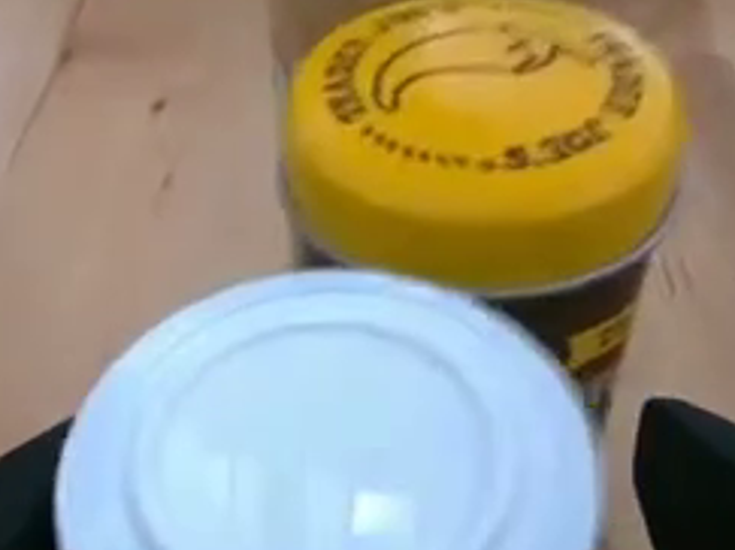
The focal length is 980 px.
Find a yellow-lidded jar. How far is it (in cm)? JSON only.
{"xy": [485, 107], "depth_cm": 11.0}
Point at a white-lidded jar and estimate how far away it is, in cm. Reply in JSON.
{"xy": [331, 506], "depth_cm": 7.6}
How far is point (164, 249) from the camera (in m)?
0.262
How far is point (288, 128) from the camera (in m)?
0.118
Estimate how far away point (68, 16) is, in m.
0.359
